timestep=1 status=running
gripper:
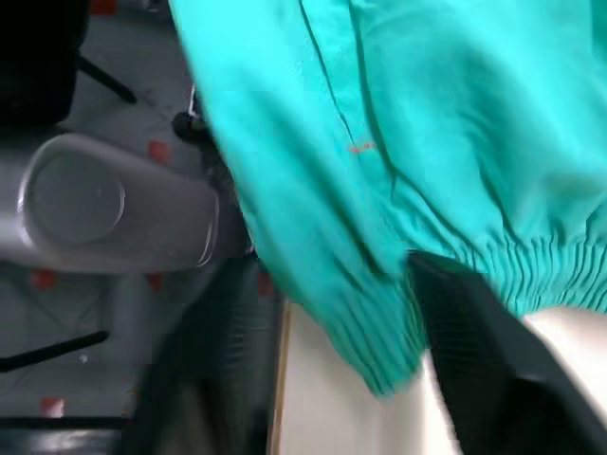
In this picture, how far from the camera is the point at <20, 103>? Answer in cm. 20.8 centimeters
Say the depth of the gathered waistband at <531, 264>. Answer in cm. 10.7 centimeters
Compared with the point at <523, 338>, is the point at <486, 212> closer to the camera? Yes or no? no
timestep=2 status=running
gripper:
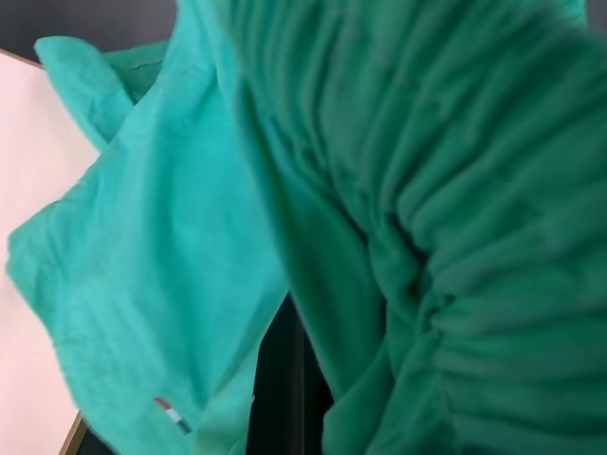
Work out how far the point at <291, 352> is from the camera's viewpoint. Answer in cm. 6.6 centimeters
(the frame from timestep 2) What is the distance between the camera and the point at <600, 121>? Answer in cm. 8.1 centimeters
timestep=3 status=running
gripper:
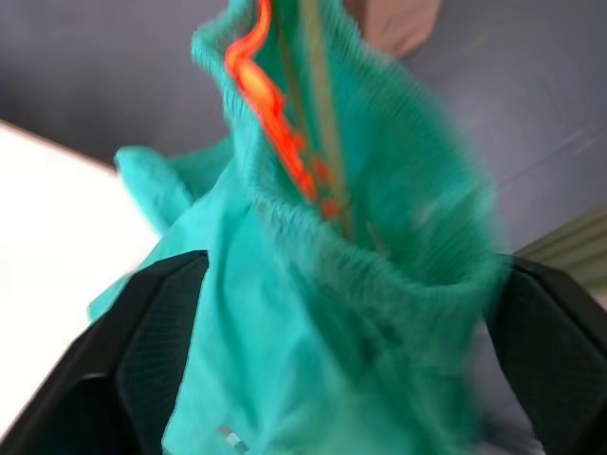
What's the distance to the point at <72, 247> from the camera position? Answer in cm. 35.0 centimeters
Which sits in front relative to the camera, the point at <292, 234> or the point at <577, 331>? the point at <577, 331>
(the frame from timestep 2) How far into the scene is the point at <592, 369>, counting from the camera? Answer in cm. 6.7 centimeters
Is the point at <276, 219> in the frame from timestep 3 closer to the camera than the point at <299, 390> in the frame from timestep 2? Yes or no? no
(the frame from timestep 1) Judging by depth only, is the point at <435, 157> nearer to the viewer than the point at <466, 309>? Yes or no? no
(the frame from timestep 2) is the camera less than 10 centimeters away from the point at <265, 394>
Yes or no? yes
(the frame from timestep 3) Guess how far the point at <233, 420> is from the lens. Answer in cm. 21.2 centimeters
